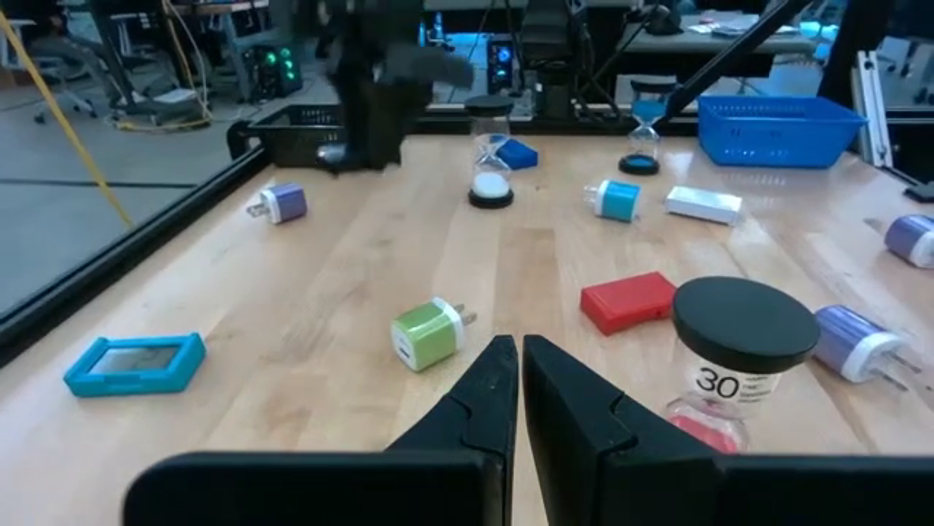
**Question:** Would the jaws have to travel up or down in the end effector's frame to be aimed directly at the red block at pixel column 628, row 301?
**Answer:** down

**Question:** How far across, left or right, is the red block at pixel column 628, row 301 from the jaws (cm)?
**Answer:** right: 9.1 cm

